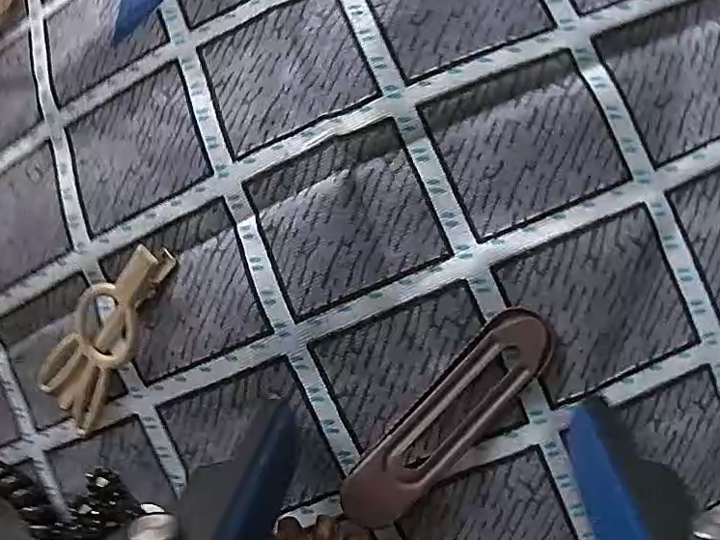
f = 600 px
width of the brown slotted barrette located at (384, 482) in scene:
1.5 centimetres
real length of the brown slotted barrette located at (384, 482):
5.9 centimetres
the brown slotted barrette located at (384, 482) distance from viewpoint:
12.1 centimetres
